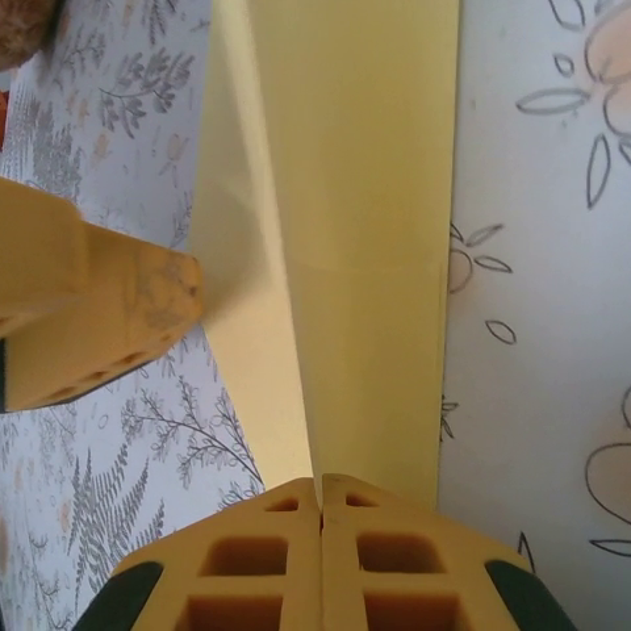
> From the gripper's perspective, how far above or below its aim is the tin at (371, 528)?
no tin visible
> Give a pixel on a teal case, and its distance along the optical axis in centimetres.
can't see any teal case
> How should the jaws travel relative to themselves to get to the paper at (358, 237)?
0.7 centimeters to the right, then 4.0 centimeters up, then 3.0 centimeters forward
